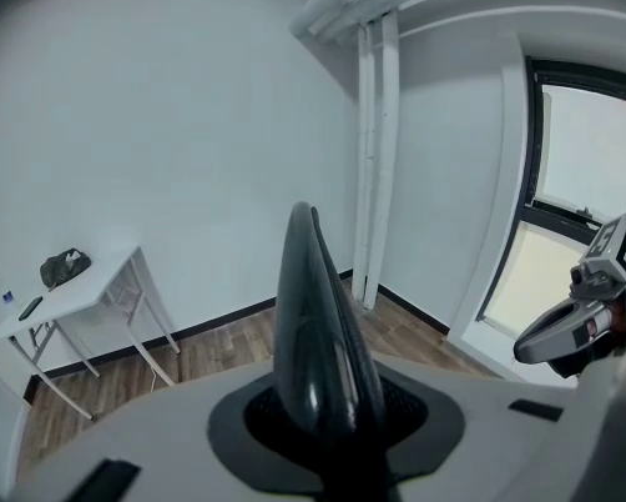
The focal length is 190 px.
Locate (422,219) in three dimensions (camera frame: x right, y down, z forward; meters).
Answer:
(0.694, -0.213, 1.088)

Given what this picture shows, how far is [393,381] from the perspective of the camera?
0.070 meters

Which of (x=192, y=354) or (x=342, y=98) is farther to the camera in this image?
(x=342, y=98)

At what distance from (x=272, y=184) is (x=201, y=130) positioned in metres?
0.547

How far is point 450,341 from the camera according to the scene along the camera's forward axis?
1004 millimetres

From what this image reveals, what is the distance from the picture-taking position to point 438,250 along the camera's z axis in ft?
3.391

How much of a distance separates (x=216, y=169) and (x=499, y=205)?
1541 mm

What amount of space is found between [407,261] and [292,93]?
4.682 feet

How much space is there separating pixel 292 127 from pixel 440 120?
92.0 cm

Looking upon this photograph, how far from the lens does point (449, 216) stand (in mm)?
922

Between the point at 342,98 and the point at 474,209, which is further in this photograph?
the point at 342,98

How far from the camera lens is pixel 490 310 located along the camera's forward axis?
3.329 feet

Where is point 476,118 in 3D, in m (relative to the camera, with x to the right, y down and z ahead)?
(0.792, -0.685, 0.633)

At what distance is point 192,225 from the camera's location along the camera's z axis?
1.071 meters

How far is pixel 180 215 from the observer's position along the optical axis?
1018 mm

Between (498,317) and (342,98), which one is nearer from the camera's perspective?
(498,317)

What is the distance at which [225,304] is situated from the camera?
132.4 cm
